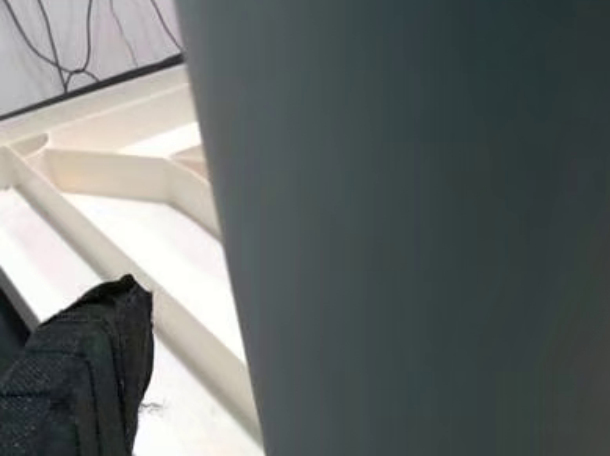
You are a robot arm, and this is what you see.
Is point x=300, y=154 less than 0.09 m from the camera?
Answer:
Yes.
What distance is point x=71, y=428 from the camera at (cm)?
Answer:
6.6
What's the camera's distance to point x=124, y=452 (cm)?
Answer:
8.3
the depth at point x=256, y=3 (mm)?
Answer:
44
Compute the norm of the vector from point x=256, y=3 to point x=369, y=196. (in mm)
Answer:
16
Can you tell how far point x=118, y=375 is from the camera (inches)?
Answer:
3.3
